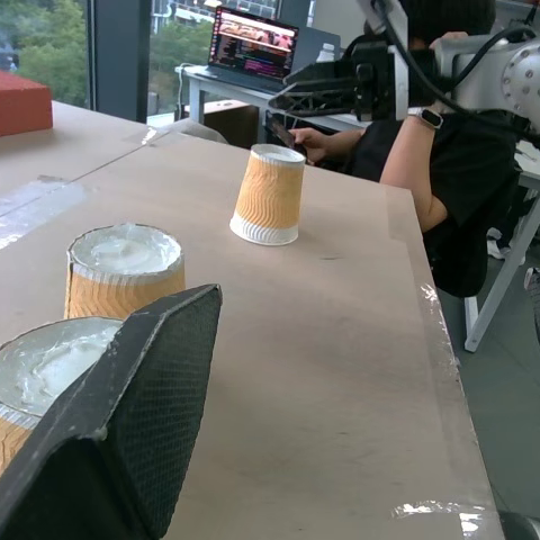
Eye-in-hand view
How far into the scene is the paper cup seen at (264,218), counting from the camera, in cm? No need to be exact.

Roughly 42 centimeters

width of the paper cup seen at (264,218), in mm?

Roughly 57 millimeters

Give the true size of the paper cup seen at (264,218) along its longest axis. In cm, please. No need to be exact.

Roughly 10 centimeters

